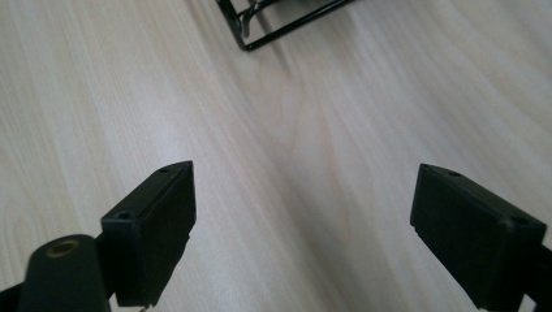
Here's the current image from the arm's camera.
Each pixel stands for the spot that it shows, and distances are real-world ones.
how far is it the spot at column 396, row 102 to the spot at column 319, row 81
Answer in a sentence. The distance separating the spot at column 396, row 102 and the spot at column 319, row 81 is roughly 0.04 metres.
Checking: how far is the spot at column 479, row 221 from my camera right now? Answer in a sentence. The estimated depth of the spot at column 479, row 221 from the camera is 0.07 metres.
how much deeper in the frame is the spot at column 54, row 17 than the spot at column 531, row 98
Answer in a sentence. Relative to the camera, the spot at column 54, row 17 is deeper than the spot at column 531, row 98 by 0.05 metres.
Let me know how far beyond the spot at column 427, row 230 the spot at column 319, row 81 sits along the viewing direction. Answer in a sentence. The spot at column 319, row 81 is farther from the camera than the spot at column 427, row 230 by 0.07 metres.
Depth of the spot at column 396, row 102 from the viewer? Answer in a sentence. Judging by eye, the spot at column 396, row 102 is 0.15 metres from the camera.
Is the spot at column 309, row 52 out past 0.1 metres from the camera? (yes/no) Yes
How far is it from the spot at column 531, row 98 over to the spot at column 479, row 221? Answer in a sentence. A straight line from the spot at column 531, row 98 to the spot at column 479, row 221 would be 0.12 metres long.
